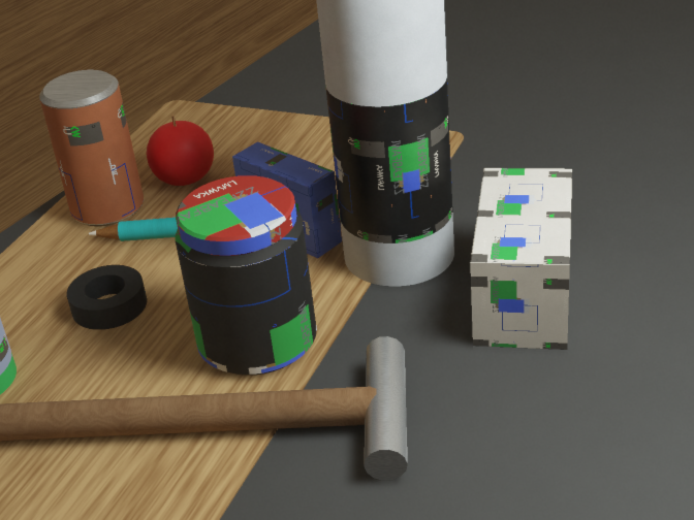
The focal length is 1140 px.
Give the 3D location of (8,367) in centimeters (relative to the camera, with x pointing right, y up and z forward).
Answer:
(-24.4, -7.8, 81.6)

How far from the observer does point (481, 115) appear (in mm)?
1095

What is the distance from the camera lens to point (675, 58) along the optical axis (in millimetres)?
1156

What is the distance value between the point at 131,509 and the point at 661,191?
1.688 ft

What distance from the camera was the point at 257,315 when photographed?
2.523ft

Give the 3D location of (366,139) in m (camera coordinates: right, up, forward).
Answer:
(0.014, 0.085, 0.808)

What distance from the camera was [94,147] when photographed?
3.085 feet

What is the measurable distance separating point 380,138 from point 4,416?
0.32m

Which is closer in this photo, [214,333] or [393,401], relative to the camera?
[393,401]

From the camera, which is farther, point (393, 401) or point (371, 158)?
point (371, 158)

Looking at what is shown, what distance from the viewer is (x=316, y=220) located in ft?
2.95

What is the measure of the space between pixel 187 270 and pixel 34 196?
182.8 centimetres

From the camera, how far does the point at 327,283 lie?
2.917 feet

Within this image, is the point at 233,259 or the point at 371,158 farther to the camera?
the point at 371,158

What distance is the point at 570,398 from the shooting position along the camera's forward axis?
0.76 metres

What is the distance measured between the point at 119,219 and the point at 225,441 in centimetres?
30.3

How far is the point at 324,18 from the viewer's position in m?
0.78
